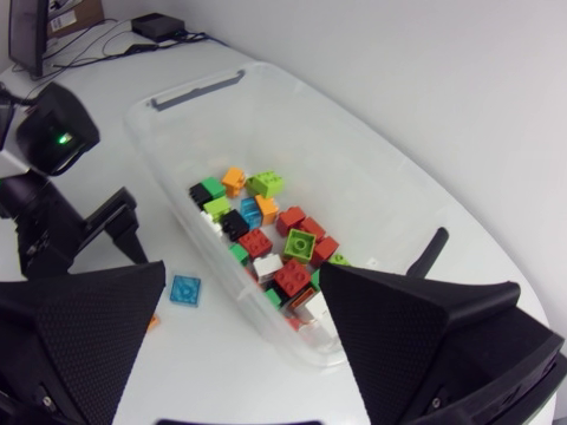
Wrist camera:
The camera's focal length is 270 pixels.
Question: How far does the point at x=266, y=129 lie from the point of view of this shot?
Answer: 34.0 cm

Question: Range to the point at x=464, y=195?
Answer: 47.4 cm

Question: Distance from camera: which is greater, the point at x=196, y=21 or the container seen at x=234, y=112?
Answer: The point at x=196, y=21

Question: how far is the point at x=428, y=201 from the container seen at x=234, y=112 in real life
Answer: 24.9 cm

Question: Is the separation between the point at x=428, y=201 and the camera under 9.6 cm?
Answer: Nope

Question: Farther one, the point at x=193, y=103 or the point at x=88, y=189?
Answer: The point at x=88, y=189

Question: Roughly how far is the point at x=266, y=129 from the point at x=464, y=195 in the actual scene?
Answer: 43.6 cm

Question: Checking: how far is the point at x=154, y=273 from my camera right now?
Answer: 8.8 cm

